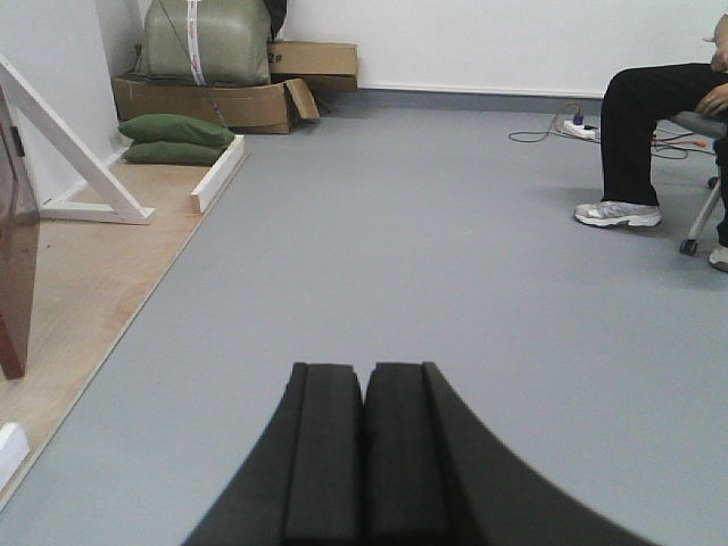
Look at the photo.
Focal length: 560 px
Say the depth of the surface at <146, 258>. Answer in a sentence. I'd estimate 1.82 m.
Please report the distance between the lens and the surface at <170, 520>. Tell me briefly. About 1.07 m.
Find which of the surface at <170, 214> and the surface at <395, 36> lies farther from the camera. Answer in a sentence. The farther one is the surface at <395, 36>.
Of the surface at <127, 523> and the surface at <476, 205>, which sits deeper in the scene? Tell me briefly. The surface at <476, 205>, by depth.
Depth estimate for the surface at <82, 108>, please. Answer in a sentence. It's roughly 2.27 m from the lens.
